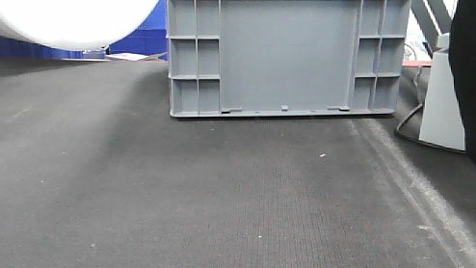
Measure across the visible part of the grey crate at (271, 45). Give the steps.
Actual size ≈ 37.7 cm
Endpoints: (170, 45), (403, 45)
Size in pixels = 403 - 170 = 233 px
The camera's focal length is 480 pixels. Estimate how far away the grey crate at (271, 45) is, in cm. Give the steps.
Depth = focal length · actual size / size in pixels = 480 · 37.7 / 233 = 77.7 cm
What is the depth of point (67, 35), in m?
1.20
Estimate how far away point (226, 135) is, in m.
0.74
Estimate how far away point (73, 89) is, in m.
1.01
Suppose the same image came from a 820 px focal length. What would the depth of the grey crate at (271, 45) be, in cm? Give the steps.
Depth = focal length · actual size / size in pixels = 820 · 37.7 / 233 = 132.7 cm
